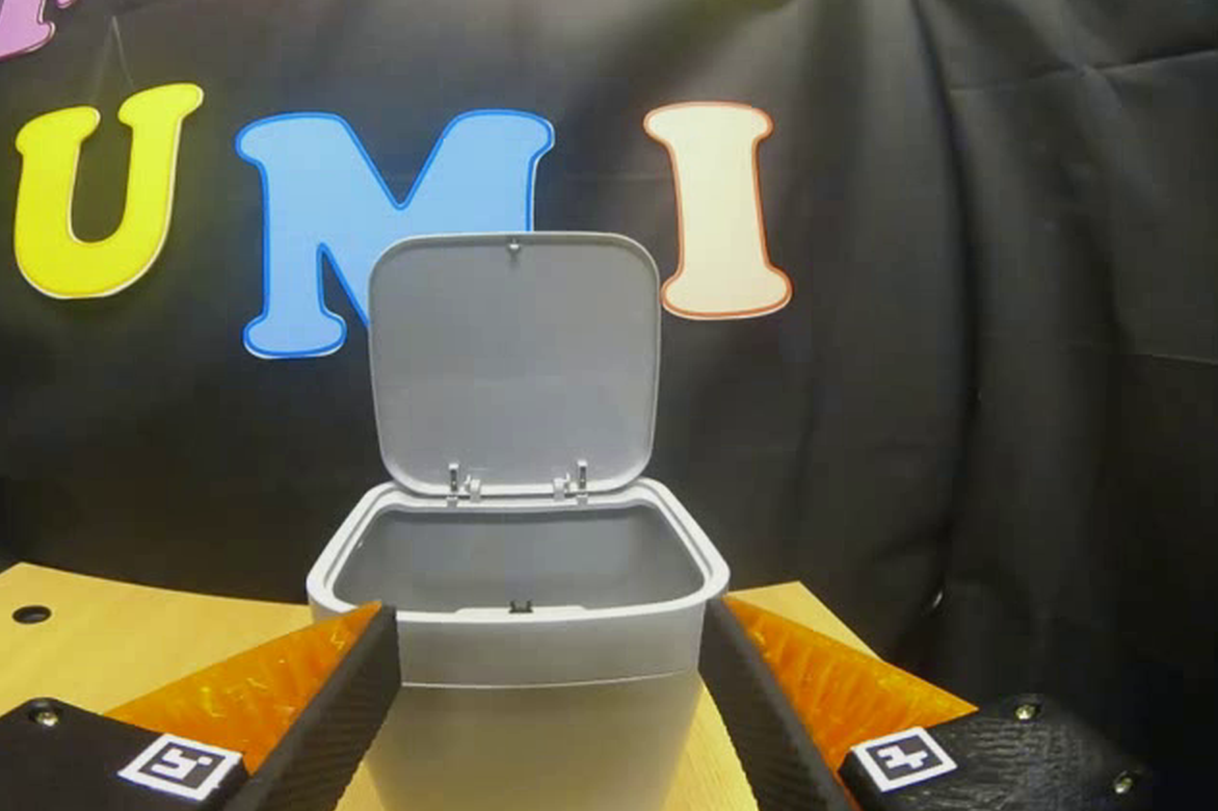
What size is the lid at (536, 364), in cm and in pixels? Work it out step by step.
Actual size ≈ 19.7 cm
Edges: (370, 364), (658, 364)
Apparent size = 658 − 370 = 288 px
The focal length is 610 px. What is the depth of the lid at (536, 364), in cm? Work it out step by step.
Depth = focal length × actual size ÷ apparent size = 610 × 19.7 ÷ 288 = 41.7 cm
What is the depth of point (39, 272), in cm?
56.4
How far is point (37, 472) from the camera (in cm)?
58.4
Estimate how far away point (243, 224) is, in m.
0.617
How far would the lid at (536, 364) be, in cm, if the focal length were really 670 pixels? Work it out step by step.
Depth = focal length × actual size ÷ apparent size = 670 × 19.7 ÷ 288 = 45.8 cm
